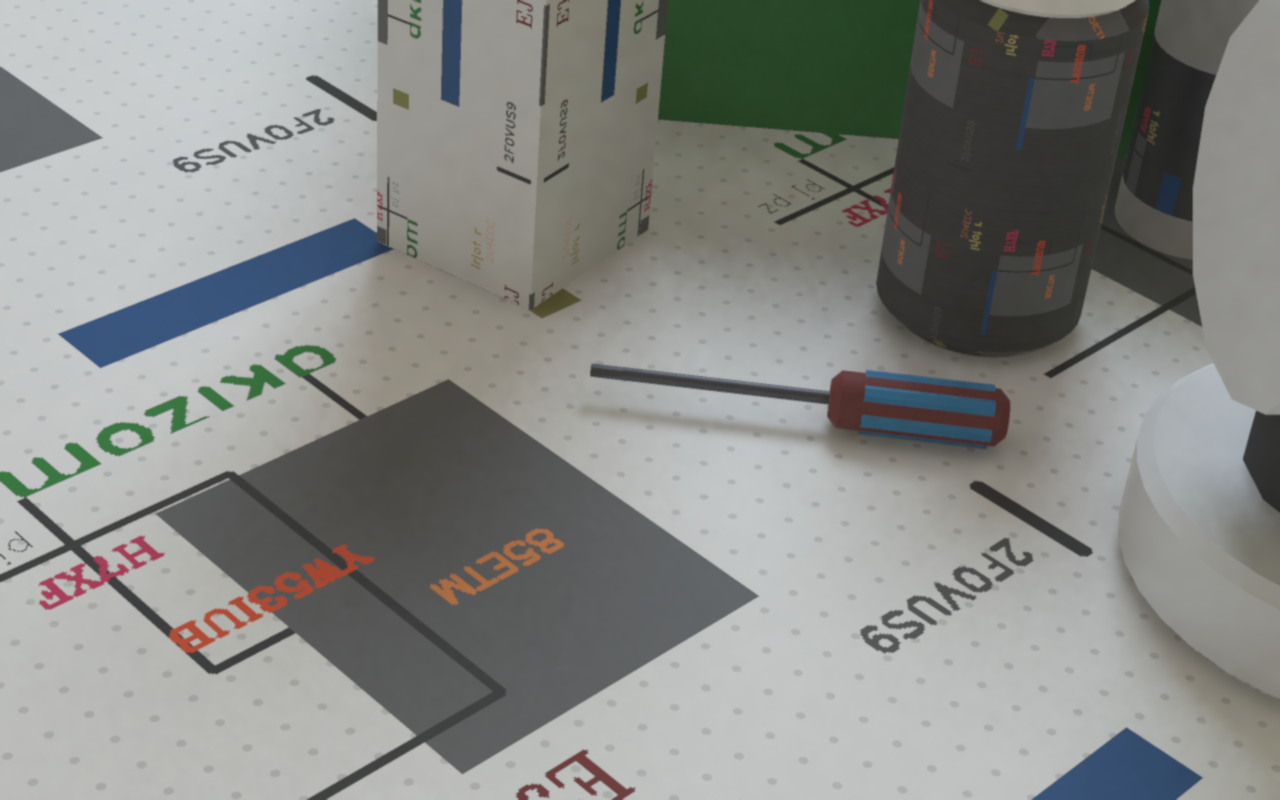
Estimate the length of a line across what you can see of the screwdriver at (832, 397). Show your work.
Real size ~ 12.7 cm
Opposite edges: (590, 369), (1009, 419)
Size in pixels = sqrt((1009 - 590)**2 + (419 - 369)**2) = 422 px
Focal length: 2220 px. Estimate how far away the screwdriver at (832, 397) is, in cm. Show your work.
Distance = focal length * real size / size in pixels = 2220 * 12.7 / 422 = 66.8 cm
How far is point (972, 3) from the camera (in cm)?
65.5
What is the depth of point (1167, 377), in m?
0.72
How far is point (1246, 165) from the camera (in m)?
0.57
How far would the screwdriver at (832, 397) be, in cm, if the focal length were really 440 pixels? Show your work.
Distance = focal length * real size / size in pixels = 440 * 12.7 / 422 = 13.2 cm
